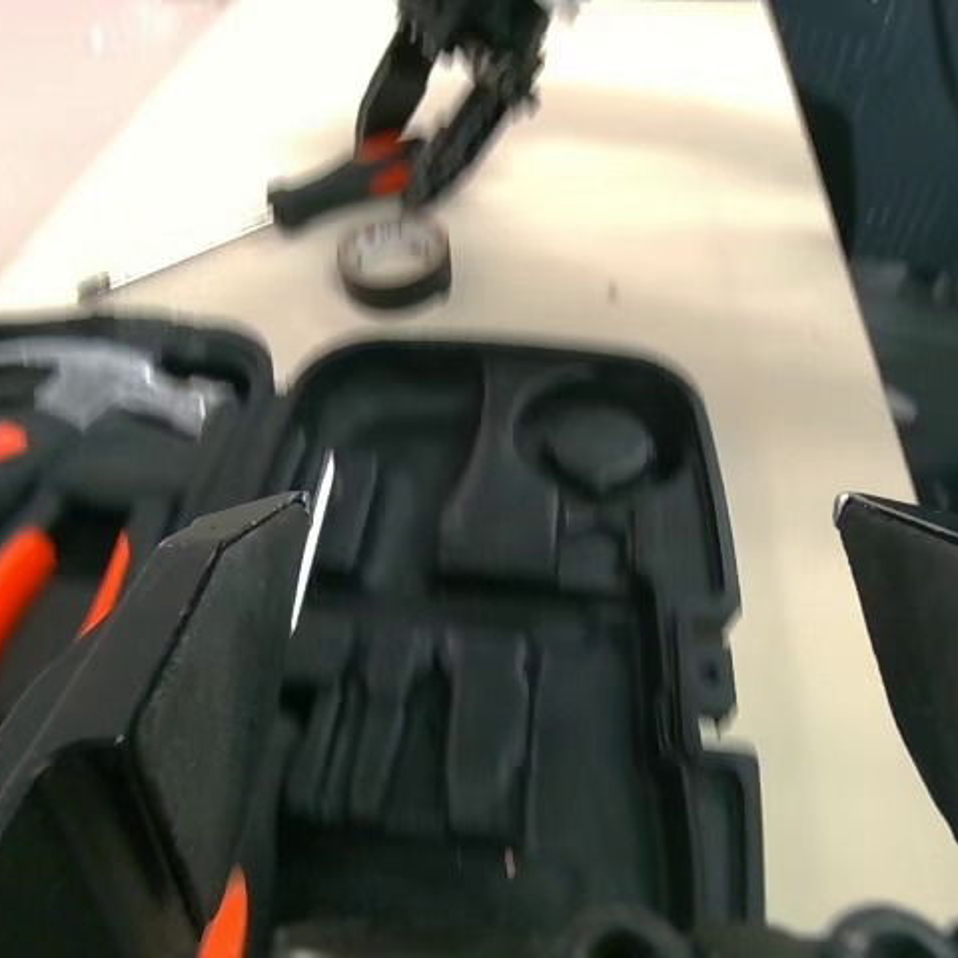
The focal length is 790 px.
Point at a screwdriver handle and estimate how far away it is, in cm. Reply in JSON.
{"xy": [378, 170], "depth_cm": 37.5}
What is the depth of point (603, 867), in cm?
18.4
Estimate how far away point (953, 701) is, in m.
0.078
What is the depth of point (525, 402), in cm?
26.4
